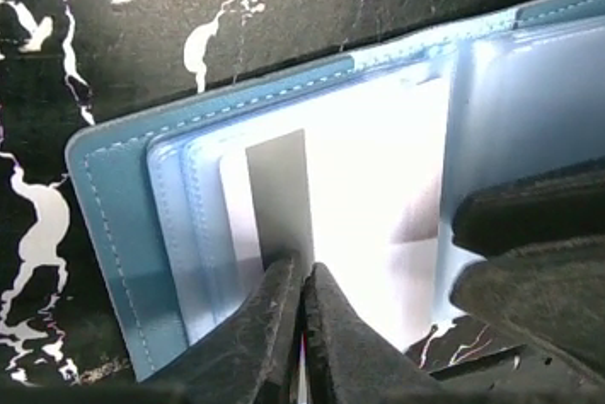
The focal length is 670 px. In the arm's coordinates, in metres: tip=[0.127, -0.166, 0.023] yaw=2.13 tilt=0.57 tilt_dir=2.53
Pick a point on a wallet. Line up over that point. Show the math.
Wallet: pixel (341, 159)
Spot straight below the gripper: (277, 241)
Gap right in the picture: about 0.013 m
Gap up in the picture: about 0.023 m
Picture right, in the arm's axes = (cos(yaw), sin(yaw)) = (cos(2.13), sin(2.13)) = (-0.531, 0.848)
Picture up, in the arm's axes = (-sin(yaw), cos(yaw)) = (-0.848, -0.531)
Move = gap right * picture right + gap up * picture up = 0.013 * (-0.531, 0.848) + 0.023 * (-0.848, -0.531) = (-0.026, -0.001) m
Target = tip + move = (0.127, -0.166) + (-0.026, -0.001) = (0.101, -0.167) m
Length of the move = sqrt((-0.026)^2 + (-0.001)^2) = 0.026 m
Lined up before moving (within 0.02 m)? 0.026 >= 0.02, so no
